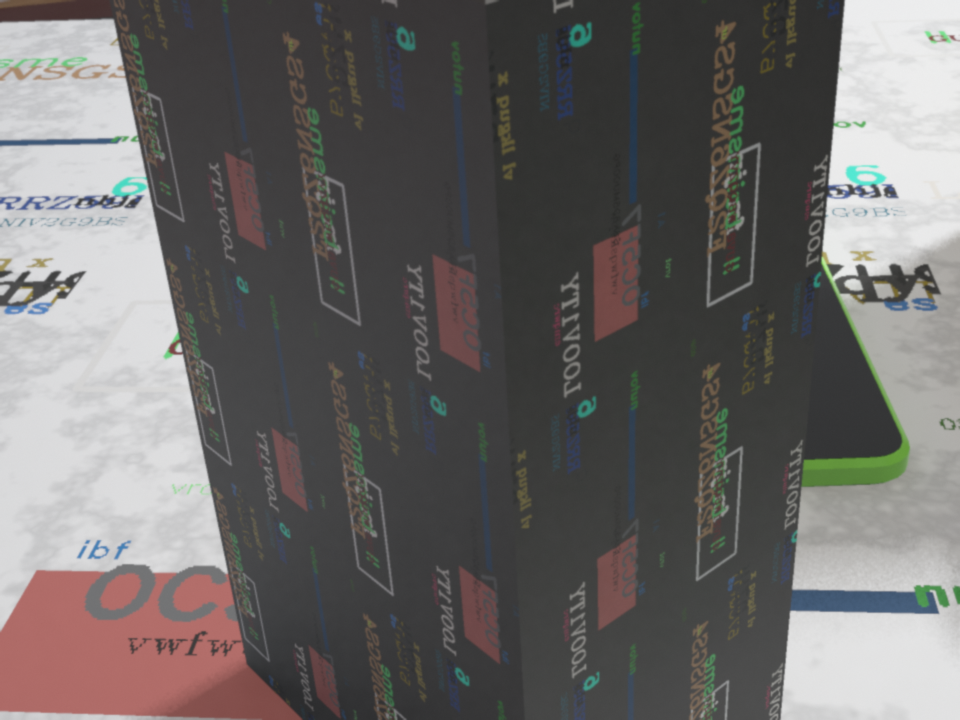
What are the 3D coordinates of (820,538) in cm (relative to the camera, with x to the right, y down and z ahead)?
(8.1, 4.3, 30.7)

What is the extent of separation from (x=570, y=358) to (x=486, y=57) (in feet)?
0.143

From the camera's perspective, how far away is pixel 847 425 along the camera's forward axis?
0.331 meters

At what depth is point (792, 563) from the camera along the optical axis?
0.227 metres

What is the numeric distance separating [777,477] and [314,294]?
82mm

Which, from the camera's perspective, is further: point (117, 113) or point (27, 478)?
point (117, 113)

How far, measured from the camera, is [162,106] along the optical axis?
0.205 m

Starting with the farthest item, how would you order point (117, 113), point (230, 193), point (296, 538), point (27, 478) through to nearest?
point (117, 113), point (27, 478), point (296, 538), point (230, 193)

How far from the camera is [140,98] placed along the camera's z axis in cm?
21.1

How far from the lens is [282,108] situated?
176 millimetres

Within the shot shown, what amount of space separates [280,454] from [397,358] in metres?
0.053

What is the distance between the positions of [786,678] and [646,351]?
0.402ft

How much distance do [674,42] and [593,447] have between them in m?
0.055

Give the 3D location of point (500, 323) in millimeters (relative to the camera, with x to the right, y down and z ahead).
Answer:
(2, -4, 155)

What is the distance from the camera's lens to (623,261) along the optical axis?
16.5 centimetres

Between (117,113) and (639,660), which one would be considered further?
(117,113)

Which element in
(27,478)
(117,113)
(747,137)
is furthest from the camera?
(117,113)

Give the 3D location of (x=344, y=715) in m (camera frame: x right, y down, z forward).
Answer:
(-0.026, 0.068, 0.246)

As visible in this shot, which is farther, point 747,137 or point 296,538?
point 296,538

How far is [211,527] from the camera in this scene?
324 millimetres

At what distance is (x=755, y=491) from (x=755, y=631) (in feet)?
0.106

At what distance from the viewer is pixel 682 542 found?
0.200 meters

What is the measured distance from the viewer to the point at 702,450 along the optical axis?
194 mm
